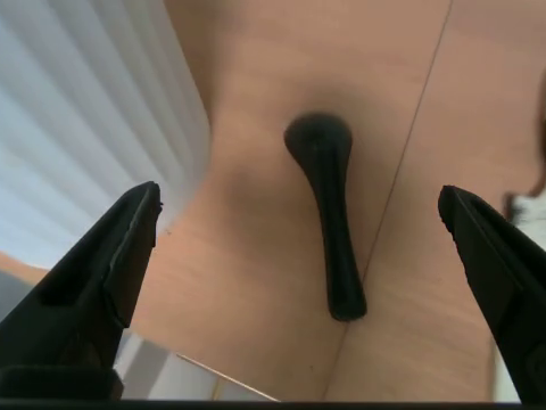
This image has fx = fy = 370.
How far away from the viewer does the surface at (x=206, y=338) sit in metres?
0.208 m
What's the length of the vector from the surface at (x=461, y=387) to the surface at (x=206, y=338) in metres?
0.140 m
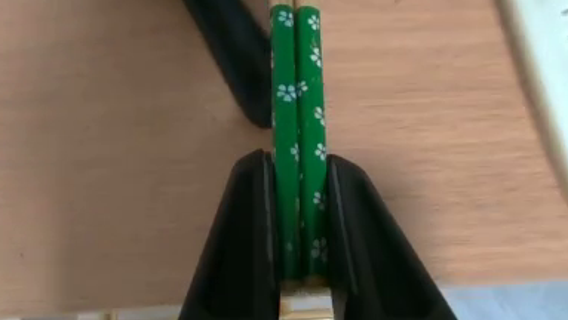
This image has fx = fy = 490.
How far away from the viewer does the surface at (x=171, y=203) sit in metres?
0.157 m
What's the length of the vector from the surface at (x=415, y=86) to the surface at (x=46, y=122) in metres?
0.129 m
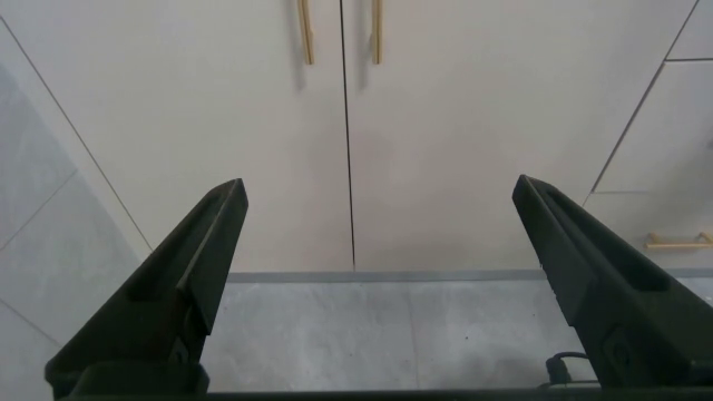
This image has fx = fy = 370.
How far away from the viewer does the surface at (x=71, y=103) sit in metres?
0.481 m
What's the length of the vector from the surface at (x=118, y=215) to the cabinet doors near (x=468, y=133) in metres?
0.589 m
